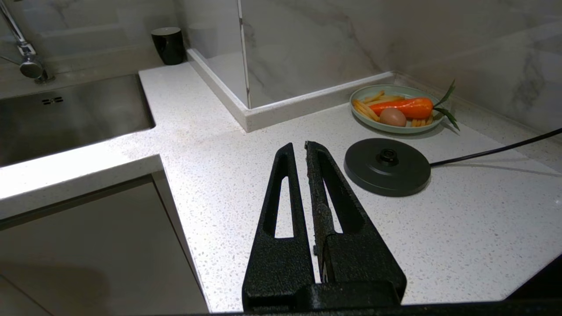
What's farther from the viewpoint: the spot at pixel (43, 116) or the spot at pixel (411, 293)?
A) the spot at pixel (43, 116) B) the spot at pixel (411, 293)
A)
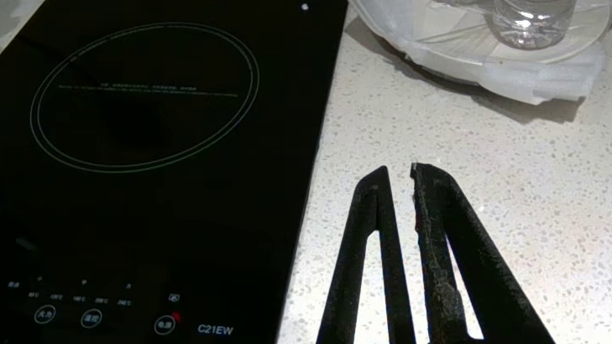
What's farther from the viewpoint: the spot at pixel (346, 23) or the spot at pixel (130, 216)?
A) the spot at pixel (346, 23) B) the spot at pixel (130, 216)
A)
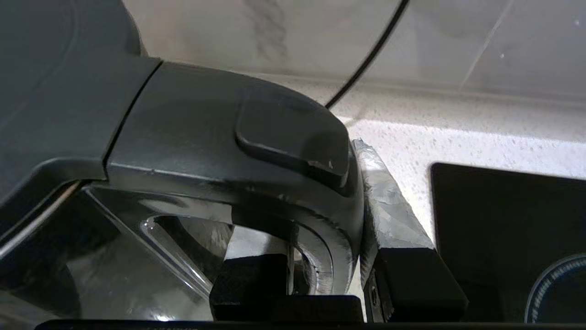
What's farther from the viewpoint: the spot at pixel (208, 58) or the spot at pixel (501, 244)?
A) the spot at pixel (208, 58) B) the spot at pixel (501, 244)
A)
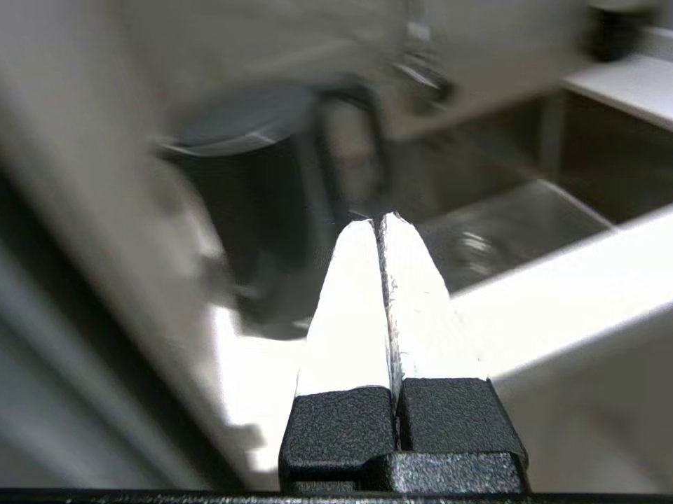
What's farther from the viewpoint: the spot at pixel (253, 428) or the spot at pixel (481, 256)?
A) the spot at pixel (253, 428) B) the spot at pixel (481, 256)
B)
